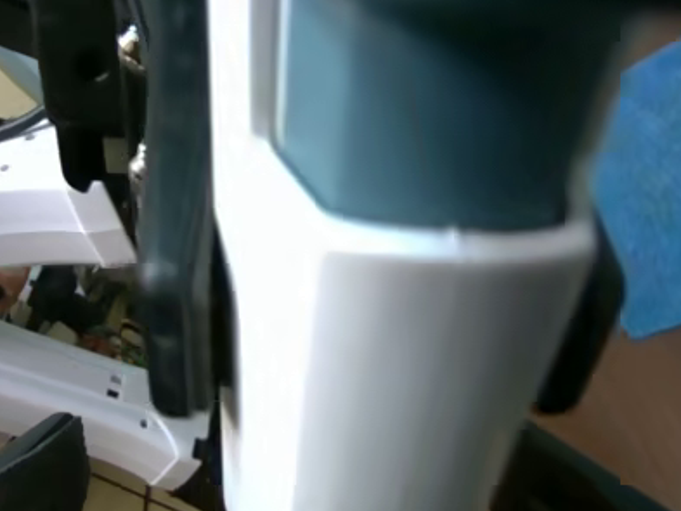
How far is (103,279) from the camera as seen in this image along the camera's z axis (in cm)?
104.2

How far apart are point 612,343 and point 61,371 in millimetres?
391

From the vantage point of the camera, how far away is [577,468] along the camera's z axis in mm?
77

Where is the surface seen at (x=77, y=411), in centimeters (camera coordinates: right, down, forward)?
(-15.7, 9.3, 32.5)

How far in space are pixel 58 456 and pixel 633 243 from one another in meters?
0.497

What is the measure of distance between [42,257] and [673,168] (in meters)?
0.505

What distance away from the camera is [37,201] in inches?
8.80

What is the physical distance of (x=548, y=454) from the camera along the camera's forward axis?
80 millimetres

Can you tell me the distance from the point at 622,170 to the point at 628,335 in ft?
0.566

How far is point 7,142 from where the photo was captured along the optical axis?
0.782 feet

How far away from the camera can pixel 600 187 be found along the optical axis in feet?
1.787

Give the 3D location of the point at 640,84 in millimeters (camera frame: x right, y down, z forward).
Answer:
(300, -173, 598)

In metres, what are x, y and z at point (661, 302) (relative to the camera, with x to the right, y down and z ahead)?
(0.237, 0.035, 0.447)

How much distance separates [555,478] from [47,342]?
0.337 m

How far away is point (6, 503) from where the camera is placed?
70mm

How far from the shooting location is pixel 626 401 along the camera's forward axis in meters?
0.418

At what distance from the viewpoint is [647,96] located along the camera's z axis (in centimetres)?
58.3
